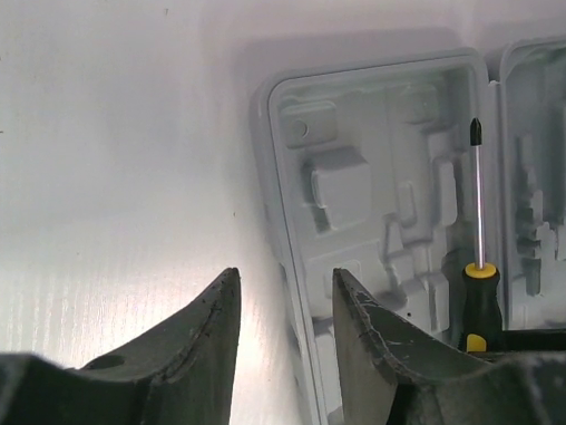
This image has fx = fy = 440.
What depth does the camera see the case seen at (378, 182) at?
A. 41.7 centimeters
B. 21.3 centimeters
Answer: B
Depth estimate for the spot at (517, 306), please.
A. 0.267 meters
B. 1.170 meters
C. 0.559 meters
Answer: A
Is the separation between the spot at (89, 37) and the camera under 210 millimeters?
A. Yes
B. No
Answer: A
